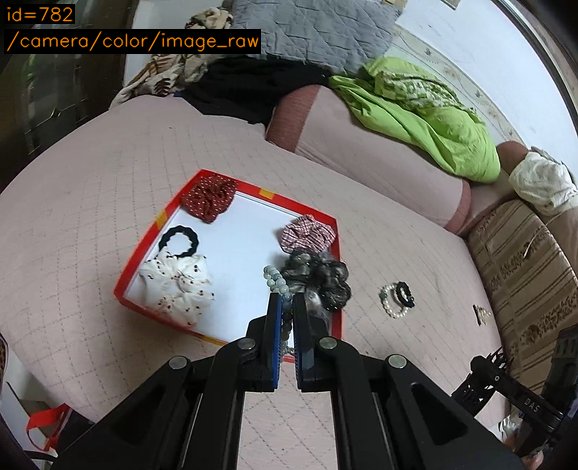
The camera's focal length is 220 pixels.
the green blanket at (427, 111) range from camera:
19.9in
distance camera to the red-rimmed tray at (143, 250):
9.1in
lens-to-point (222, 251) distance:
11.5in
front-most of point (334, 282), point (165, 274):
point (165, 274)
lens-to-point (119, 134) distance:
15.2in
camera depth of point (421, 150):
23.2in
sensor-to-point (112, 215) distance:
10.2in
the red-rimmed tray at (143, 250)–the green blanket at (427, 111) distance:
31.1in
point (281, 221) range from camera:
14.8in
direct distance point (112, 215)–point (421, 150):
32.4in
